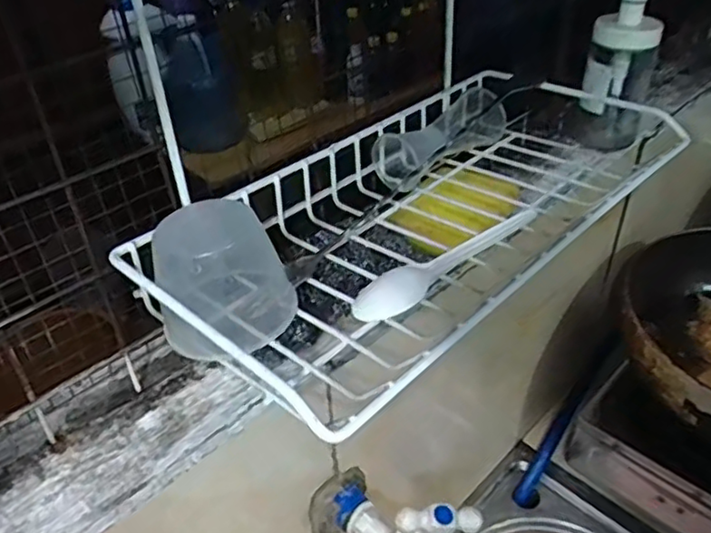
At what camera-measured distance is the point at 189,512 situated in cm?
36.9

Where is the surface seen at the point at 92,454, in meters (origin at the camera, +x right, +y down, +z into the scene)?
(-0.149, 0.107, 0.368)

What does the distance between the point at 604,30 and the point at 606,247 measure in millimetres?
239

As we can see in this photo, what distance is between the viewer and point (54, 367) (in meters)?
0.363

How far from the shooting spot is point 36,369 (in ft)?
1.163

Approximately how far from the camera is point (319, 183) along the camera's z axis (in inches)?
18.03

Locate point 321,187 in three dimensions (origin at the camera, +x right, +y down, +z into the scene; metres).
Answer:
(-0.024, -0.056, 0.459)

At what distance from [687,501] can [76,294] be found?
1.892 ft

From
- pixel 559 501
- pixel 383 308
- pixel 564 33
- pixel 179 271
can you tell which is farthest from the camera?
pixel 559 501

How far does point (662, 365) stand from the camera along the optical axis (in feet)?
1.930

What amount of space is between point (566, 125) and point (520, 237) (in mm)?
326

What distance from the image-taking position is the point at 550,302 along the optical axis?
0.702 metres

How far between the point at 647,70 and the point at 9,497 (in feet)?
1.986

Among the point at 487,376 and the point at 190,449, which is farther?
the point at 487,376

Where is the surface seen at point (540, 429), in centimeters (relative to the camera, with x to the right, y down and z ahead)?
(22.2, 19.5, 77.9)

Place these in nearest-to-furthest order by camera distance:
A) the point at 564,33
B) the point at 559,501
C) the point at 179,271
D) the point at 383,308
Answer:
the point at 179,271, the point at 383,308, the point at 564,33, the point at 559,501

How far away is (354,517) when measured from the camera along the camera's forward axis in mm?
466

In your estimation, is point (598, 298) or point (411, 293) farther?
point (598, 298)

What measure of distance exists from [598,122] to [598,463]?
1.183 feet

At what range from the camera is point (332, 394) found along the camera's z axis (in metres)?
0.427

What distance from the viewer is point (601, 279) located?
75.5 centimetres

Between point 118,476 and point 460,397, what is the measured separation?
1.636 feet

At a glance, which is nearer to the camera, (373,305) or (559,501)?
(373,305)
